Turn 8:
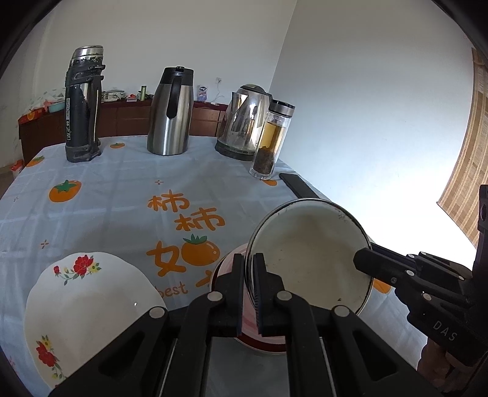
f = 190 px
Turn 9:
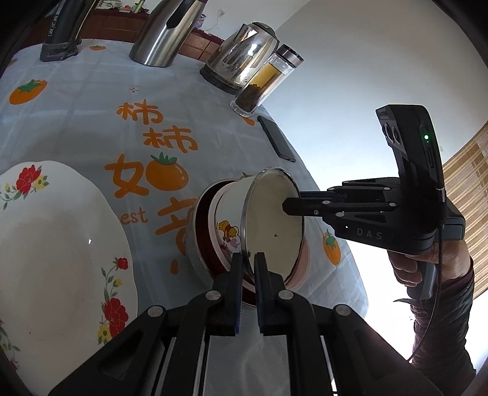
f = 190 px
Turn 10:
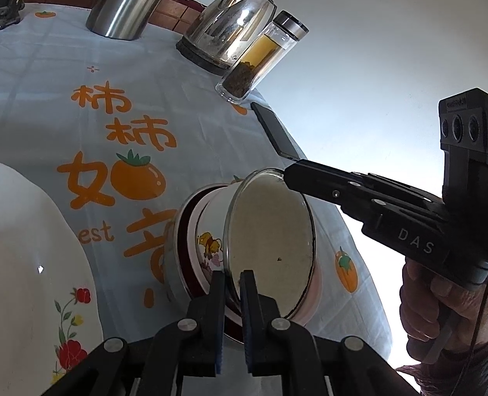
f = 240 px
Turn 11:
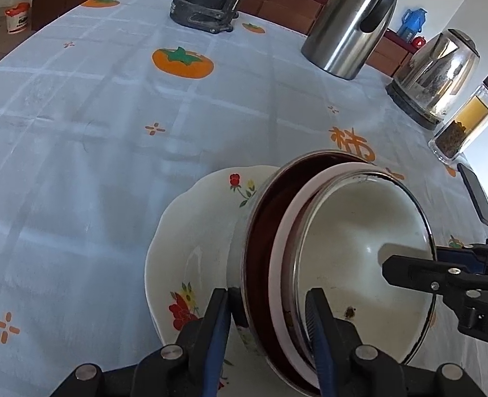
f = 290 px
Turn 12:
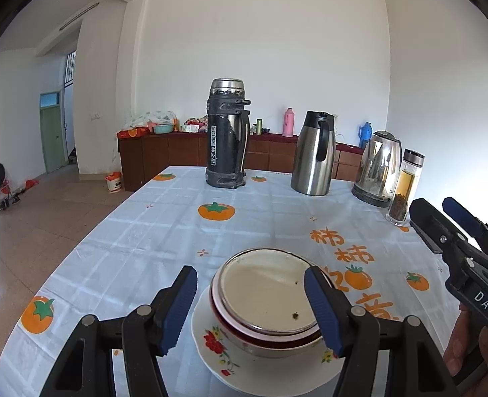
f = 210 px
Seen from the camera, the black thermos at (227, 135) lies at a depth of 57.1 cm.
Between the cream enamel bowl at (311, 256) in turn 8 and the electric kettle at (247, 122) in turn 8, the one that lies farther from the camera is the electric kettle.
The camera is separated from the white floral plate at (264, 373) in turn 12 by 13.8 cm.
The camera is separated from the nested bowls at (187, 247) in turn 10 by 12.7 cm.
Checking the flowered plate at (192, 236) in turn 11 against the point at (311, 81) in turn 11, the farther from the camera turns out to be the point at (311, 81) in turn 11.
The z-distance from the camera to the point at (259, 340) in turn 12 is 13.0 cm.
